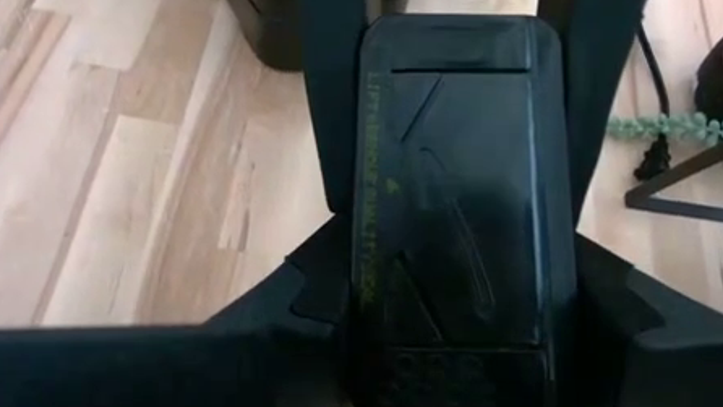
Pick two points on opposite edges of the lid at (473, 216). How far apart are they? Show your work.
Physical size ≈ 3.0 cm
Opposite edges: (354, 216), (571, 216)
Size in pixels = 571 − 354 = 217 px
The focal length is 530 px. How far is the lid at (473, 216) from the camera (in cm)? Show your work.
Depth = focal length × physical size / size in pixels = 530 × 3.0 / 217 = 7.3 cm
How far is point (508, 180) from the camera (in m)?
0.073
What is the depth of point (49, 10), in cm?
39.0
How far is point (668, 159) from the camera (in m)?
0.407
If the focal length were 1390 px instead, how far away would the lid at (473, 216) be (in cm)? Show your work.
Depth = focal length × physical size / size in pixels = 1390 × 3.0 / 217 = 19.2 cm
